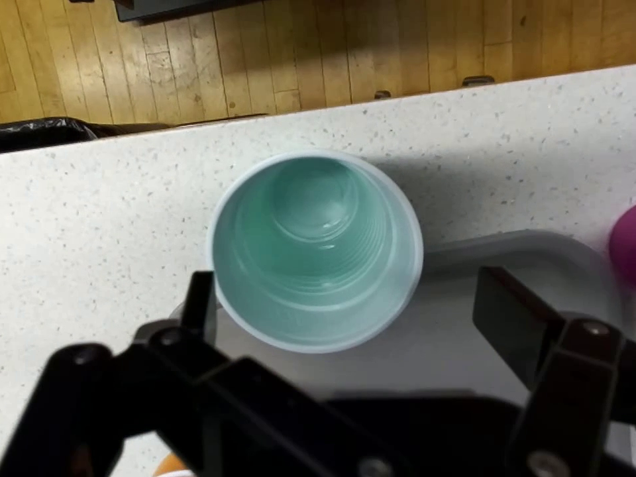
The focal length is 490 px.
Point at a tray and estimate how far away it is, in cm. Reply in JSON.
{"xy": [431, 355], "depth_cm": 33.8}
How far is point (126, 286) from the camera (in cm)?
35.7
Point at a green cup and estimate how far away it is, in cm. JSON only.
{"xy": [317, 247], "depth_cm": 30.9}
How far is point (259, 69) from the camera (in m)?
1.15
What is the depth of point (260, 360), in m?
0.35
